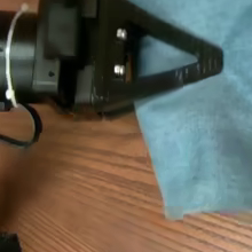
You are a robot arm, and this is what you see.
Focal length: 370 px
How far is the spot at pixel (15, 155) located from the spot at pixel (13, 248)?
A) 51 cm
B) 35 cm
Answer:
B) 35 cm
If you measured straight from the spot at pixel (230, 188) to the spot at pixel (14, 89) with a ruler, what would you get?
A) 7 cm
B) 15 cm
Answer:
B) 15 cm
Distance from camera to the spot at pixel (9, 225) minus distance to the spot at pixel (14, 89): what is it?
A) 36 cm
B) 57 cm
C) 22 cm
Answer:
C) 22 cm
Is the spot at pixel (15, 155) or is the spot at pixel (149, 56) the farther one from the camera?
A) the spot at pixel (149, 56)
B) the spot at pixel (15, 155)
Answer:
B) the spot at pixel (15, 155)
How long would a straight line from the spot at pixel (9, 225) to the spot at pixel (149, 56) be?
A) 29 cm
B) 3 cm
C) 14 cm
D) 6 cm
Answer:
A) 29 cm
What's the camera depth reading for the spot at pixel (79, 130)?
A) 18 cm
B) 37 cm
Answer:
B) 37 cm
I need to know which of the spot at pixel (13, 248) and the spot at pixel (230, 188) is farther from the camera.
A) the spot at pixel (230, 188)
B) the spot at pixel (13, 248)
Answer:
A) the spot at pixel (230, 188)
